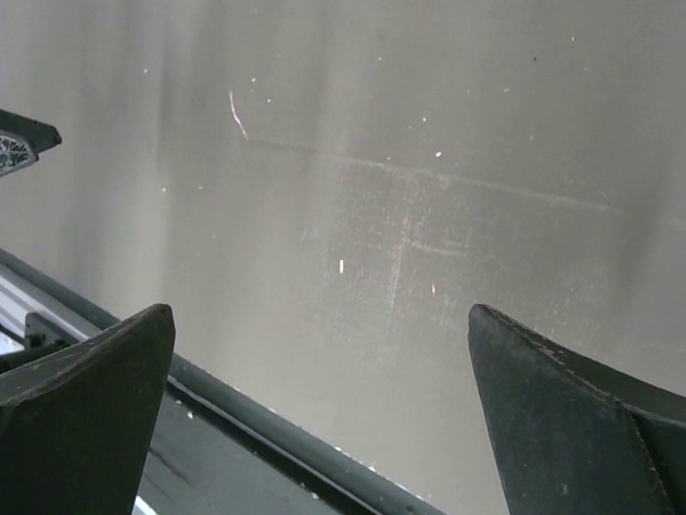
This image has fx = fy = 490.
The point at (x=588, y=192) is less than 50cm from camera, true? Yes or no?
Yes.

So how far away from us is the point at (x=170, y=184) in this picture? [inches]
Around 15.7in.

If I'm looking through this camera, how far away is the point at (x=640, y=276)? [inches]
8.4in.

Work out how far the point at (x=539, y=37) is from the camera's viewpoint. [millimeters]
Somewhere near 228mm.

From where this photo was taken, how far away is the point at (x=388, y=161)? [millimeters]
I'd say 280mm.

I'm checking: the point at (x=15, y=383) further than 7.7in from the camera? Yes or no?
No.

